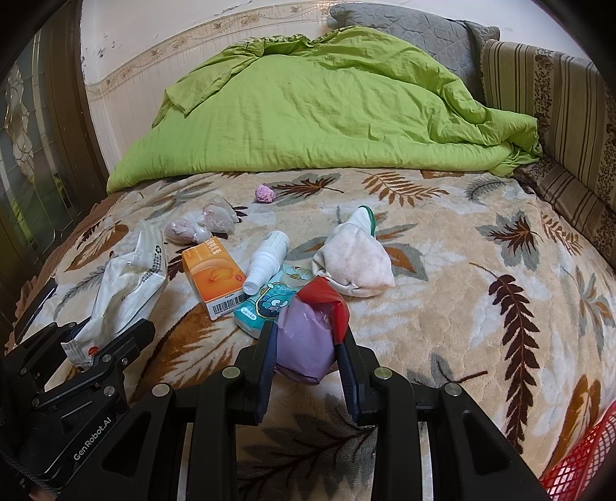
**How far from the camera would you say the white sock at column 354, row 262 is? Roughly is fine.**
7 inches

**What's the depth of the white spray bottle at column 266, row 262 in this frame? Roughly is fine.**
8 inches

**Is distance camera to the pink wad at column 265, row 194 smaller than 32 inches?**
yep

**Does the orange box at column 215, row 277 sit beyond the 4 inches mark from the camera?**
yep

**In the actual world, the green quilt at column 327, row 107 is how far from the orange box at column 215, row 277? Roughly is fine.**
19 inches

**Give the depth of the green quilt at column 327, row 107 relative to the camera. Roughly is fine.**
19 inches

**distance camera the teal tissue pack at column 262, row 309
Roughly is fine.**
7 inches

